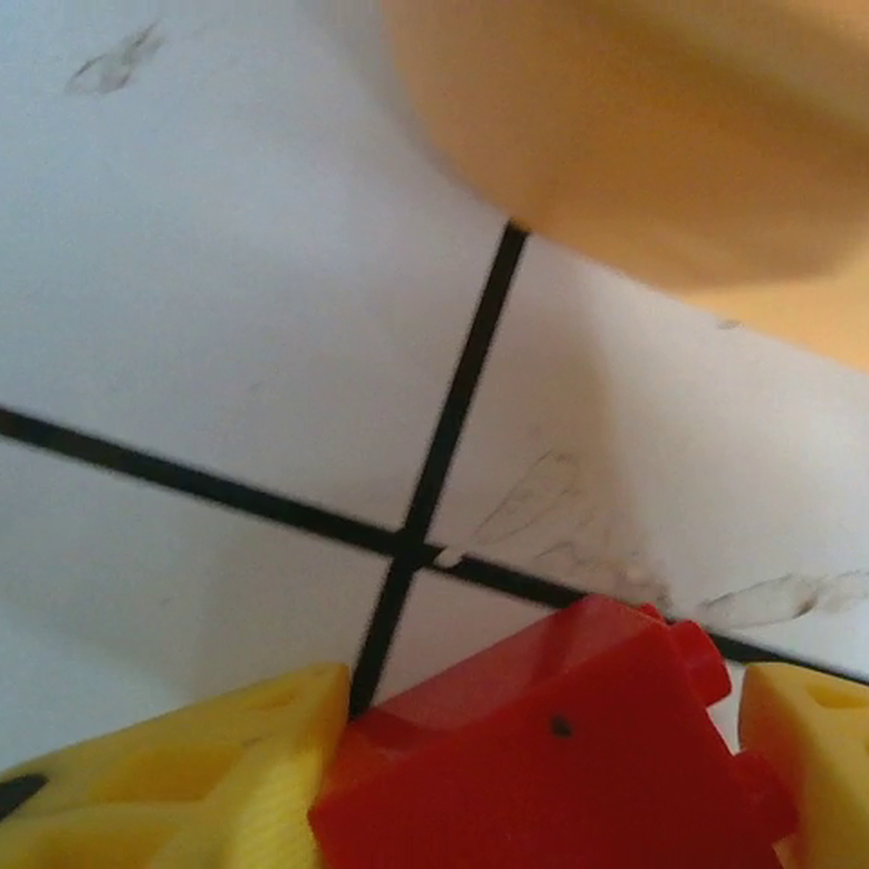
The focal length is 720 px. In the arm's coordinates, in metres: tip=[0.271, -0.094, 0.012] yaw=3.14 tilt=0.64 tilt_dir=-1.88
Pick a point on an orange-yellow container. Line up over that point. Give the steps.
Orange-yellow container: pixel (775, 163)
Going straight down, the gripper lands at: (546, 699)
Gap right in the picture ~ 0.007 m
Gap up in the picture ~ 0.049 m
Picture right, in the arm's axes = (cos(yaw), sin(yaw)) = (cos(3.14), sin(3.14)) = (-1.000, 0.002)
Picture up, in the arm's axes = (-sin(yaw), cos(yaw)) = (-0.002, -1.000)
Move = gap right * picture right + gap up * picture up = 0.007 * (-1.000, 0.002) + 0.049 * (-0.002, -1.000) = (-0.007, -0.049) m
Goal = tip + move = (0.271, -0.094) + (-0.007, -0.049) = (0.264, -0.143) m
Length of the move = sqrt((-0.007)**2 + (-0.049)**2) = 0.049 m
Lined up before moving (within 0.02 m)? 0.049 >= 0.02, so no
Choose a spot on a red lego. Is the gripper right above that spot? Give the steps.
Red lego: pixel (558, 763)
Going straight down, the gripper lands at: (546, 699)
Gap right in the picture ~ -0.005 m
Gap up in the picture ~ 0.000 m
Picture right, in the arm's axes = (cos(yaw), sin(yaw)) = (cos(3.14), sin(3.14)) = (-1.000, 0.002)
Picture up, in the arm's axes = (-sin(yaw), cos(yaw)) = (-0.002, -1.000)
Move = gap right * picture right + gap up * picture up = -0.005 * (-1.000, 0.002) + 0.000 * (-0.002, -1.000) = (0.005, 0.000) m
Goal = tip + move = (0.271, -0.094) + (0.005, 0.000) = (0.276, -0.094) m
Length of the move = sqrt(0.005**2 + 0.000**2) = 0.005 m
Lined up (within 0.02 m)? 0.005 < 0.02, so yes
